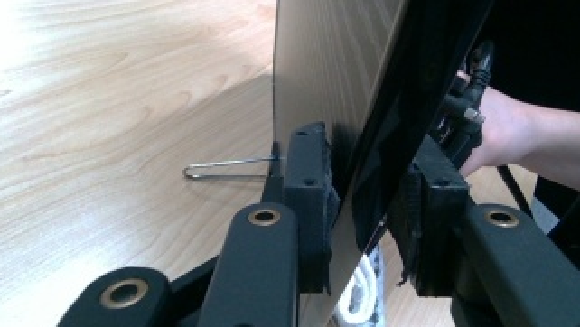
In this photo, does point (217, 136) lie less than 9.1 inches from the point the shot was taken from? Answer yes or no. No
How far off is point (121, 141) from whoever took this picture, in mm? Around 307 millimeters
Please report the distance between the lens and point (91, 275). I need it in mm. Around 245 millimeters
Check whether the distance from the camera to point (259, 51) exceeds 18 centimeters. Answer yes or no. Yes
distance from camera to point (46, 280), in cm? Around 23.4 centimeters
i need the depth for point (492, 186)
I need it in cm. Around 47.2 centimeters
